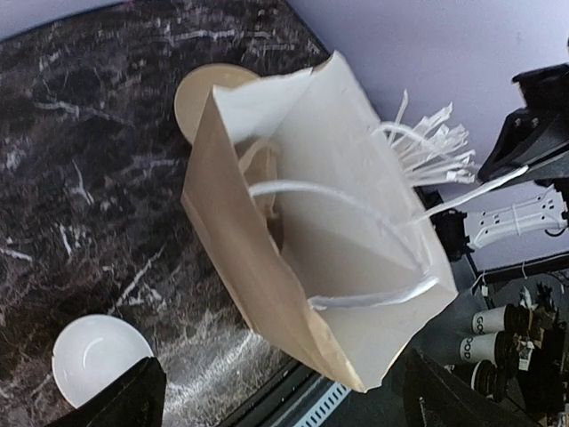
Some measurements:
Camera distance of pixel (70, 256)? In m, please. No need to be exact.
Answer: 0.32 metres
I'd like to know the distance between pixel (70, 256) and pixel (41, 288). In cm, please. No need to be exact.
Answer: 6 centimetres
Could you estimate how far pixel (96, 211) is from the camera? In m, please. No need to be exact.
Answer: 0.35 metres
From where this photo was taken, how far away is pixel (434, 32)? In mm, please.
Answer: 539 millimetres
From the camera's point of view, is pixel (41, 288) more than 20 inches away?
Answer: no
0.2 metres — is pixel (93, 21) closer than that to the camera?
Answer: no
